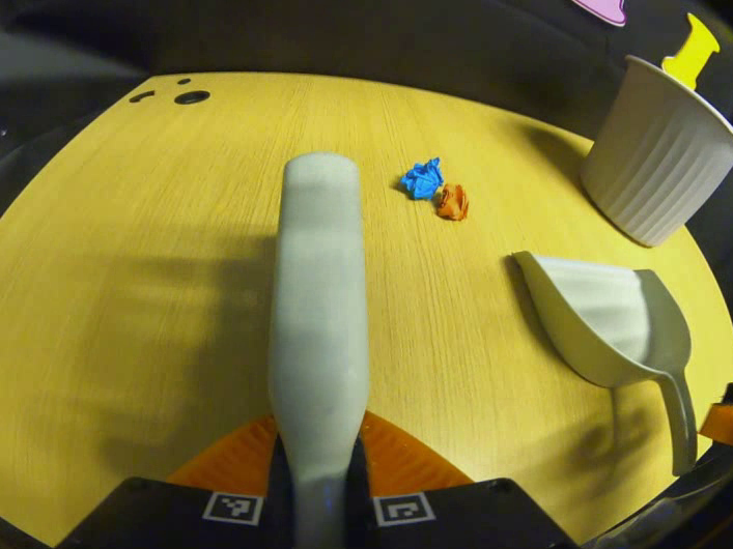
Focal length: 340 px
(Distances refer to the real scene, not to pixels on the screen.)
Query: How far off is the spot at (401,382) from the spot at (186,160)?
Result: approximately 294 mm
Query: checking depth order, the spot at (186,160) or the spot at (401,382) nearer the camera?
Result: the spot at (401,382)
Query: How far into the scene is the spot at (89,351), counting from the camera?
Result: approximately 152 mm
Query: what's the real distance the spot at (529,65) to the spot at (77,164)
Result: approximately 687 mm
Query: How far away from the viewer does the spot at (60,306) sit?
Result: approximately 161 mm
